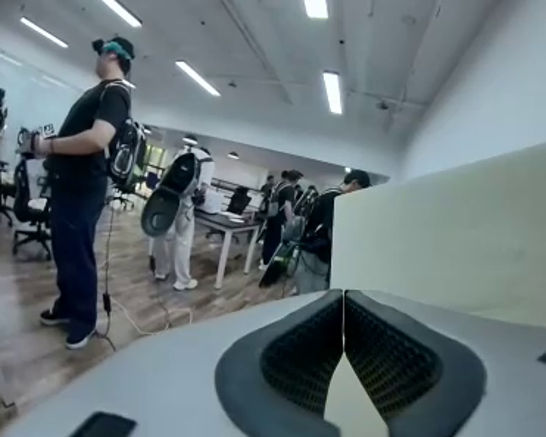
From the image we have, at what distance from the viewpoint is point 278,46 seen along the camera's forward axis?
2.784 m

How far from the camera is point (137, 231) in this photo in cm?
362.3

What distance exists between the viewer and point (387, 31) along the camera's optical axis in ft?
5.436

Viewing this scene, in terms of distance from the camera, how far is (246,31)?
2.588 metres

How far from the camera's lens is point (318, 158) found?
450.5 cm

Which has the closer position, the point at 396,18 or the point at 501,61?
the point at 501,61

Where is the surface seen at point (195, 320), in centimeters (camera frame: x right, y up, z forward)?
(-69.1, -87.0, 193.7)

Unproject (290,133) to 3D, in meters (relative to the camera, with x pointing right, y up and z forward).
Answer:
(0.328, 1.859, 4.652)

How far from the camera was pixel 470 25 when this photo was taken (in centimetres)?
96.5

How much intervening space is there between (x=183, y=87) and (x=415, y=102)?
5.665 m

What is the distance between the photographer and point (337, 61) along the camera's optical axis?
2.635 meters

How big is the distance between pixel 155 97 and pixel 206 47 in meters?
3.042

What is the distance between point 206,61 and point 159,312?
4.526m

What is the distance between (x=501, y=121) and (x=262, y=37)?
3.263m

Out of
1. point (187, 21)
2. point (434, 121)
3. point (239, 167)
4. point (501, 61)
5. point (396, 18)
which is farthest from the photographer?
point (239, 167)

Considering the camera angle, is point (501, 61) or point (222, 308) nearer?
point (501, 61)

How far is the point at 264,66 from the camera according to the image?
3437mm

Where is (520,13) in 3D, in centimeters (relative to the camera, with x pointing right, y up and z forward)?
(139.5, 121.6, 41.6)

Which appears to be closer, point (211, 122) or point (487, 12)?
point (487, 12)

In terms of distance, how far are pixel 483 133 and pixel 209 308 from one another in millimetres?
2748

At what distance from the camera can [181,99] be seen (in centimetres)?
546.5

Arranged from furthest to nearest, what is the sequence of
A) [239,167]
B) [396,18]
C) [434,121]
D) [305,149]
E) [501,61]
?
[239,167] > [305,149] > [434,121] > [396,18] > [501,61]

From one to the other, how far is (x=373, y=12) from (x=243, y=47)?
7.952ft
